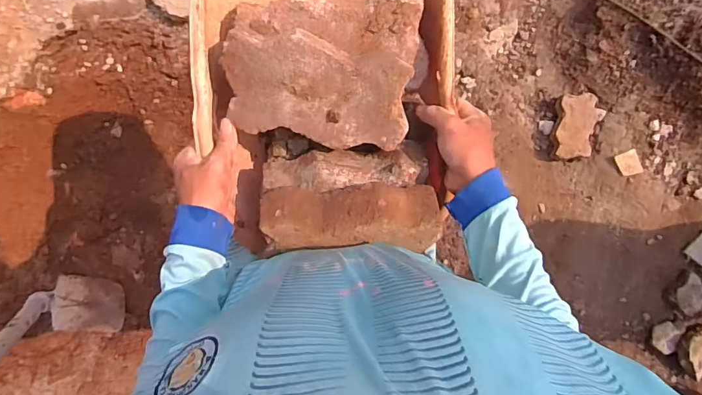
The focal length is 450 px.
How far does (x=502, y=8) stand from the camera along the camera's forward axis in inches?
58.57

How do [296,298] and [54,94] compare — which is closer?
[296,298]

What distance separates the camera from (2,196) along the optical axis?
1263 mm

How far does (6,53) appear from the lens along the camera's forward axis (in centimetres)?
113.1

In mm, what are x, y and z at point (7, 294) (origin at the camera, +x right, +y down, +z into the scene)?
(-999, 281, 1326)

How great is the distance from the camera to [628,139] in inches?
56.68

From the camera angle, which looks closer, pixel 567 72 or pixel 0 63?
pixel 0 63

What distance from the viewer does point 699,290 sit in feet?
4.931

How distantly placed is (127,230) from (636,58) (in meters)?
1.669

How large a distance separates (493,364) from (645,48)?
149.5cm

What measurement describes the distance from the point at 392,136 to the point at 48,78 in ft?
3.580

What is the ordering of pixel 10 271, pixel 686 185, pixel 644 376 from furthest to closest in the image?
pixel 686 185 > pixel 10 271 > pixel 644 376

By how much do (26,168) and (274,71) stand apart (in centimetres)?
112.6

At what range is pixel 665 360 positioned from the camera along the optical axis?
1510mm

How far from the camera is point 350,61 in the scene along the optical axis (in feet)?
1.590

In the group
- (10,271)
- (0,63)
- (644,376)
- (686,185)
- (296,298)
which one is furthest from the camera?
(686,185)

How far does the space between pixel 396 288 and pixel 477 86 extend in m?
1.331

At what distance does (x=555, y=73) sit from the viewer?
1486 millimetres

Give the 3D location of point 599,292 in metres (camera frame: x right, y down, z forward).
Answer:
(0.841, 0.320, 1.511)

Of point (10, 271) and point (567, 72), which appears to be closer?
point (10, 271)

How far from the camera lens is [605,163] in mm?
1473

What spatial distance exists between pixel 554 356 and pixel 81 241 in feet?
4.725

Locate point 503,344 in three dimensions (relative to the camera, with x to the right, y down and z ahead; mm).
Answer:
(89, 86, 262)
